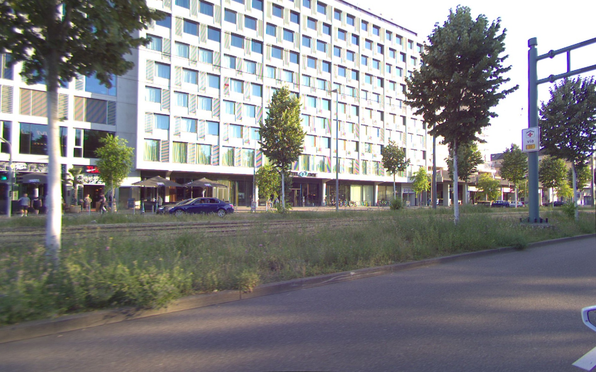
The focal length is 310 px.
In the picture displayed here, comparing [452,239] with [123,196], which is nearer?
[452,239]

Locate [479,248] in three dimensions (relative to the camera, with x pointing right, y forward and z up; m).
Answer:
(4.48, 7.63, -1.44)

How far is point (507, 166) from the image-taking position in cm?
3467

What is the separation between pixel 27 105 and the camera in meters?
29.9

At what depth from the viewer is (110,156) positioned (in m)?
25.5

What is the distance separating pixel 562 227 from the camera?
11.5 metres

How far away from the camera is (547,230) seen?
35.9 feet

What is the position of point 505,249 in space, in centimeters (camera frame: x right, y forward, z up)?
(543, 806, -156)

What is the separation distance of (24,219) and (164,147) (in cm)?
2364

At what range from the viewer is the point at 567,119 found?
1403 cm

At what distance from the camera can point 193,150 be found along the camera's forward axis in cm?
3630

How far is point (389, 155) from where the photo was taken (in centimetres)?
2515

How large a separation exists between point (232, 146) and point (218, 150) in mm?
2116

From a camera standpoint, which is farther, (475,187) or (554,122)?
(475,187)

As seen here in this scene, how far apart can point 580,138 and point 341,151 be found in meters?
34.9

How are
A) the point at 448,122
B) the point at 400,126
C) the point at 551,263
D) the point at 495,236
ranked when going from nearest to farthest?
the point at 551,263 < the point at 495,236 < the point at 448,122 < the point at 400,126

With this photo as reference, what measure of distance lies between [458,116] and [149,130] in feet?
108

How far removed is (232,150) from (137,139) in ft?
35.4

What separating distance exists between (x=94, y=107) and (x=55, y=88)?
34670mm

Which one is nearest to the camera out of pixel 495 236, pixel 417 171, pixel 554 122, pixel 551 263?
pixel 551 263

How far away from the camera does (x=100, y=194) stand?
109ft

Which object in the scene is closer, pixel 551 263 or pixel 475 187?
pixel 551 263

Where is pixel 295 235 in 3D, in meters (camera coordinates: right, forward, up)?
(-0.13, 8.17, -1.22)
